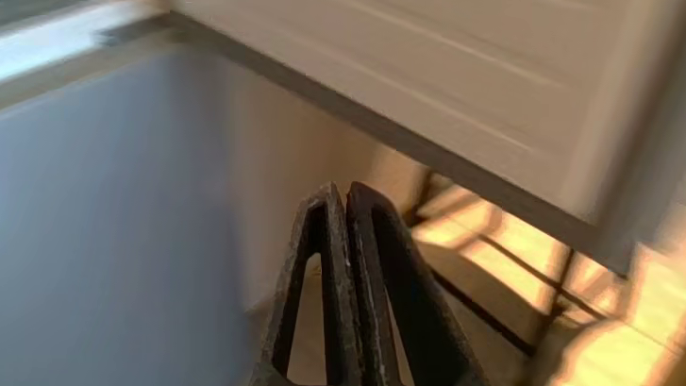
What's the camera depth reading for the spot at (87, 127)?
[a] 12 inches
[b] 26 inches
[b]
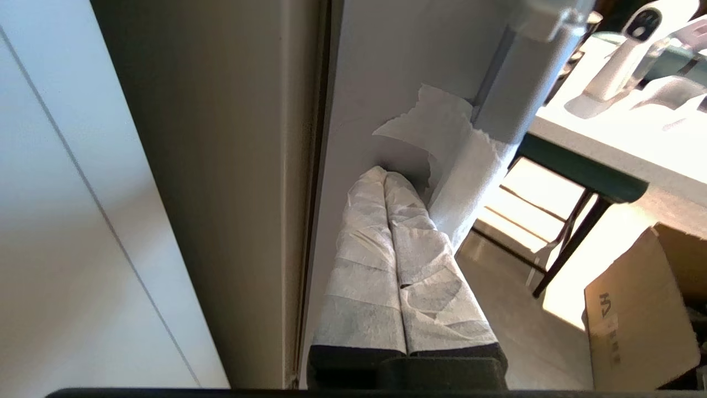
What's the camera depth reading for the spot at (637, 34)?
[a] 8 inches
[b] 4 inches
[c] 40 inches
[d] 18 inches
[d]
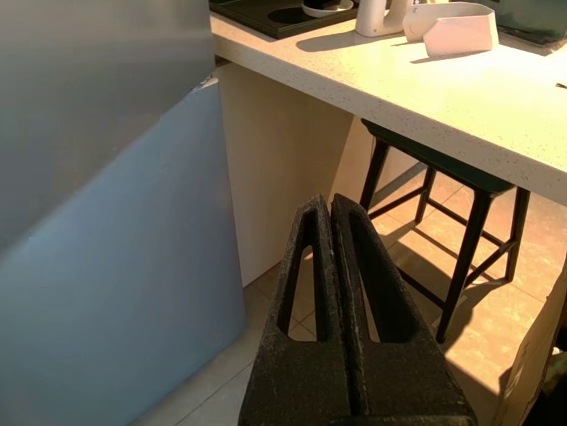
What's the camera depth reading for the spot at (543, 226)?
[a] 34 inches
[b] 63 inches
[c] 115 inches
[d] 213 inches
[b]
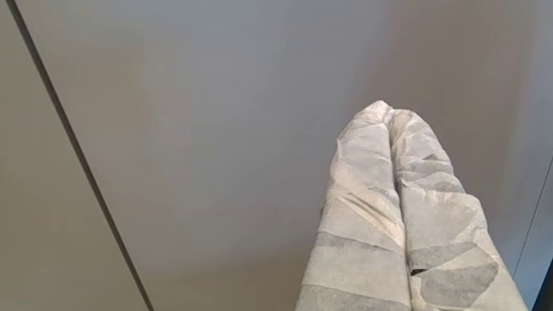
What's the camera depth reading for the spot at (526, 203)?
[a] 23 inches
[b] 11 inches
[a]
